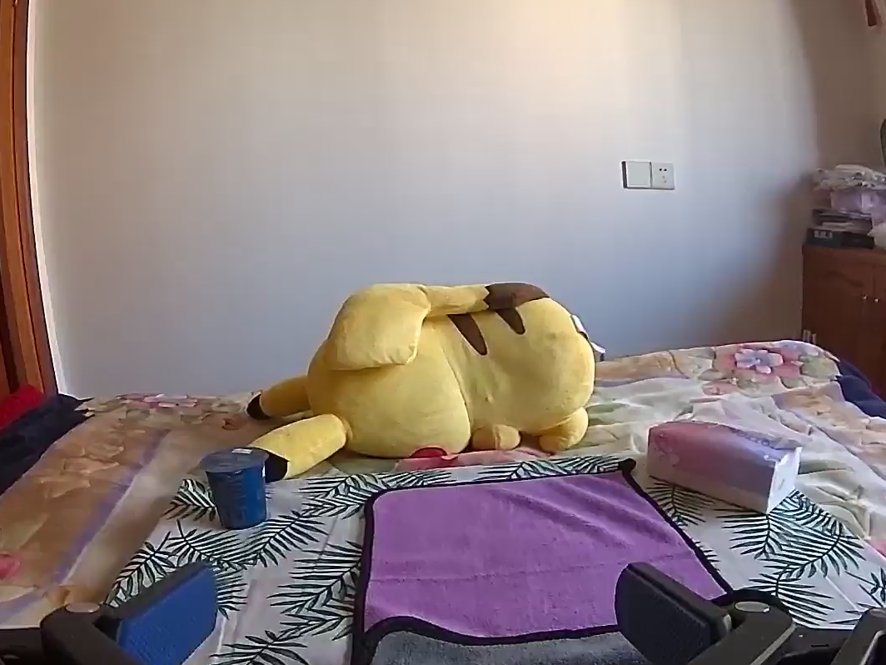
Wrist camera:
> Roughly how long would you say the blue cup is?
About 0.078 m.
> How far does the purple towel lie from the point of view of this shot?
About 0.461 m.
> Estimate how far the purple towel at pixel 486,586 lies from the yellow plush toy at pixel 412,368 in the physical scene.
About 0.356 m.
> Work out how far the blue cup is from the camera's viewpoint.
About 0.558 m.
